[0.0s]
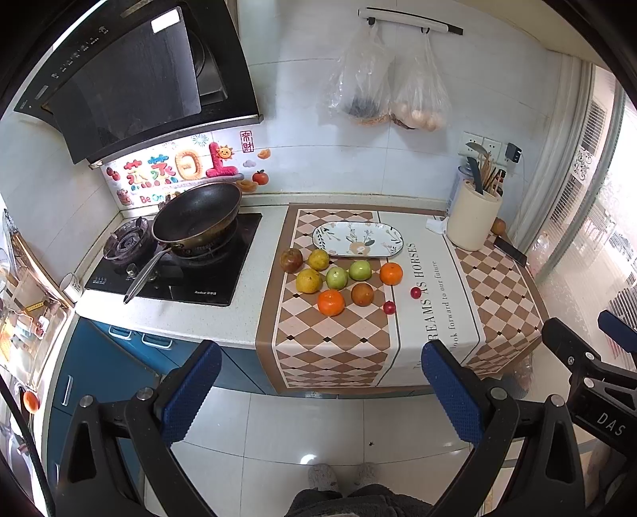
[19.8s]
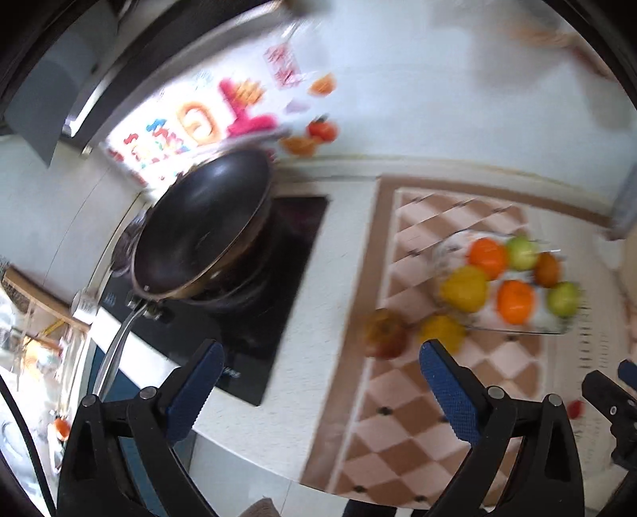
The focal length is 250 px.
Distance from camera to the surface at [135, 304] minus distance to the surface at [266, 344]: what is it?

by 9.9cm

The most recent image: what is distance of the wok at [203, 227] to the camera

The camera is 44.8cm from the wok at [203, 227].

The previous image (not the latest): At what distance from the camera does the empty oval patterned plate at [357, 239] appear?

Approximately 75.3cm.

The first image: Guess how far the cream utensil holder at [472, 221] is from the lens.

It's about 65.0cm away.

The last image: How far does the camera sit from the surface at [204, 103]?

Estimated at 38.9cm.

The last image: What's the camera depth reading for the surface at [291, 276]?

That's 40.7cm.

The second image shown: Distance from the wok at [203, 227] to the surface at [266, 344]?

26.9cm

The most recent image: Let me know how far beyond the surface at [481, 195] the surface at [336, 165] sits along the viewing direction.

by 9.0cm

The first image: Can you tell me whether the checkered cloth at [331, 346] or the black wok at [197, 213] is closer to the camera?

The checkered cloth, by the look of it.

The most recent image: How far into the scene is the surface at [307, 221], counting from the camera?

Its depth is about 46.0cm.

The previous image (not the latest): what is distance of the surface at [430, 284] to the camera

Around 63.6cm.

